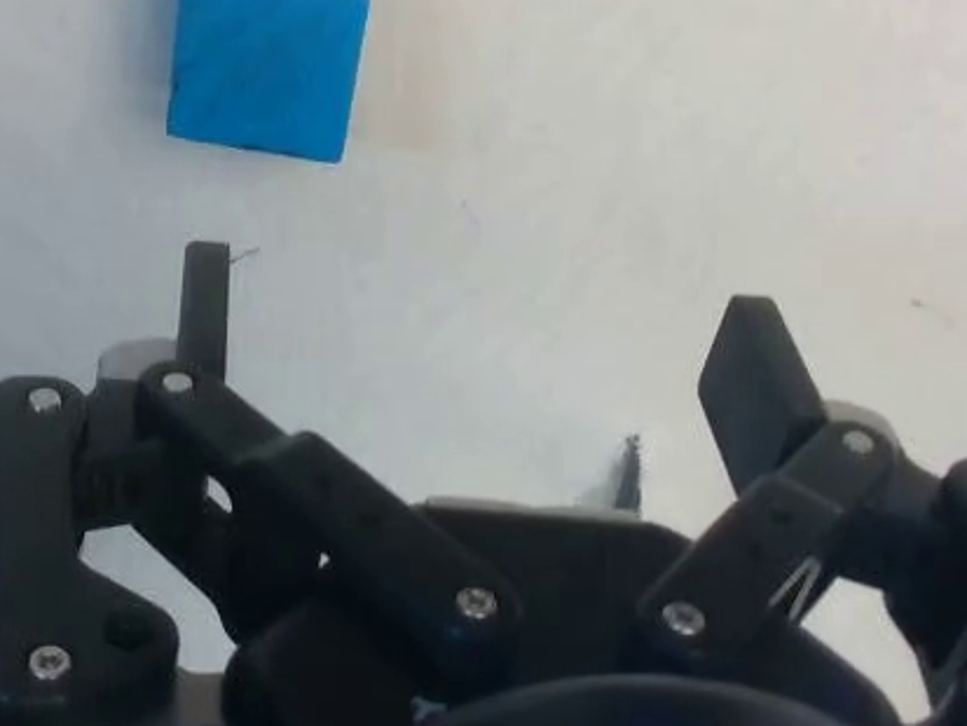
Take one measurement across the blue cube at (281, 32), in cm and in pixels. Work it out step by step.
True span: about 4.7 cm
Opposite edges: (178, 15), (361, 45)
Apparent span = sqrt((361 - 178)^2 + (45 - 15)^2) = 185 px
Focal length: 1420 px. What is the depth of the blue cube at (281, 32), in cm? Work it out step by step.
Distance from the camera = focal length * true span / apparent span = 1420 * 4.7 / 185 = 36.1 cm
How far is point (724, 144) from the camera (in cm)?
44.3
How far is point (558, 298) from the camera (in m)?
0.479
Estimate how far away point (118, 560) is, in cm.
56.9
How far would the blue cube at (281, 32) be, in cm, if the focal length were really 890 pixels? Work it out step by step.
Distance from the camera = focal length * true span / apparent span = 890 * 4.7 / 185 = 22.6 cm
